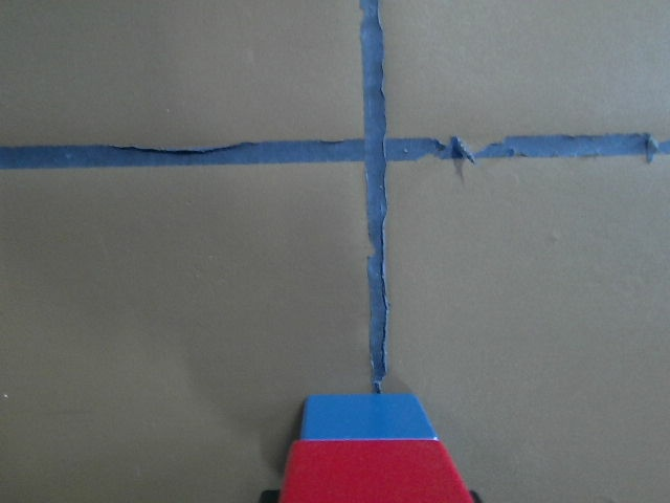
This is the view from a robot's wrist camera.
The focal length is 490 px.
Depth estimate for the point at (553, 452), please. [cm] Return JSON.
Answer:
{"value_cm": 22.4}
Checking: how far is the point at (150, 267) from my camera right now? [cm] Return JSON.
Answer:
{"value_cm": 21.6}
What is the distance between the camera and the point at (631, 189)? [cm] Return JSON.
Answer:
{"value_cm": 21.9}
